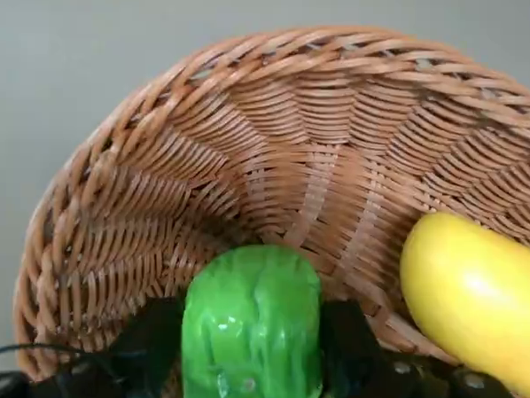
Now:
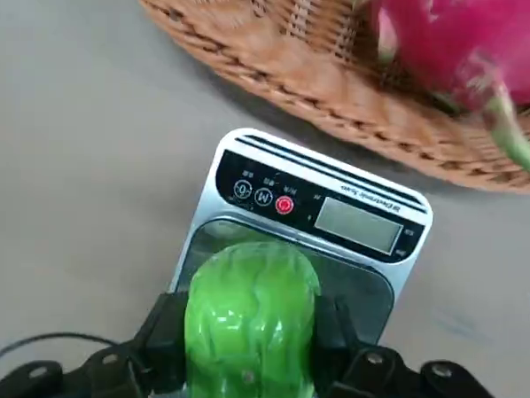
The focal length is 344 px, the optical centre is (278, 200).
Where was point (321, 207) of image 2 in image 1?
out of view
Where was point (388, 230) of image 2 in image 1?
out of view
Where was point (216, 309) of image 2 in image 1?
moved
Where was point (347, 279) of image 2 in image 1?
out of view
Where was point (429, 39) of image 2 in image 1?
out of view
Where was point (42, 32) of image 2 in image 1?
out of view
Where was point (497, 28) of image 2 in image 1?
out of view
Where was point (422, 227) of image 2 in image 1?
out of view
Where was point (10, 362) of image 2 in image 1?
out of view
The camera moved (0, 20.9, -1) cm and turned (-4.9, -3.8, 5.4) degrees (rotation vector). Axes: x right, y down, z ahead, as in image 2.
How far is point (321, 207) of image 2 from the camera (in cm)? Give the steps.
Match in image 1: out of view, so can't triangulate
Depth ≈ 22.2 cm
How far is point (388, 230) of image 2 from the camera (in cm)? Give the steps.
Match in image 1: out of view, so can't triangulate
Depth ≈ 22.3 cm
